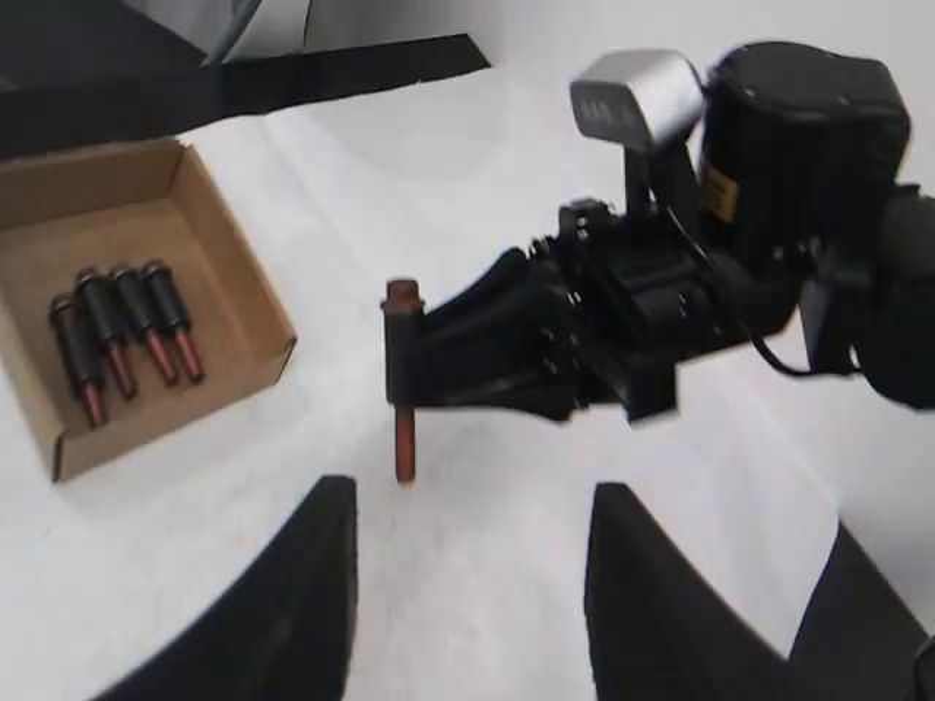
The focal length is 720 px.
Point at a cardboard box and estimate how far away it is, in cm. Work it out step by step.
Pixel: (105, 205)
Endpoints: (58, 153), (182, 424)
Apparent size = √((182 - 58)² + (424 - 153)²) = 298 px
Real size ≈ 16.7 cm
Depth = focal length · real size / apparent size = 720 · 16.7 / 298 = 40.3 cm
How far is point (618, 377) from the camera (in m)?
0.254
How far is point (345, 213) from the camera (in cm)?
55.2
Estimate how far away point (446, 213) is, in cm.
60.7
